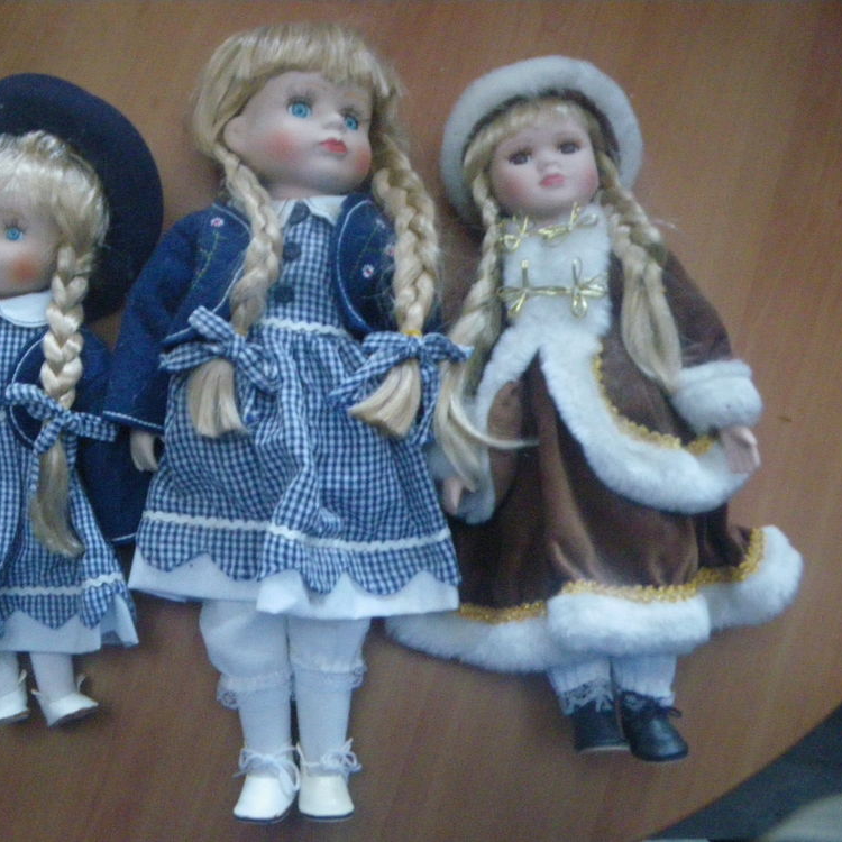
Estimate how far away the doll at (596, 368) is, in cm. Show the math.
Edges: (640, 127), (573, 741)
True size ≈ 31.1 cm
Size in pixels = √((640 - 573)² + (741 - 127)²) = 618 px
Focal length ≈ 910 px
Depth = focal length × true size / size in pixels = 910 × 31.1 / 618 = 45.8 cm
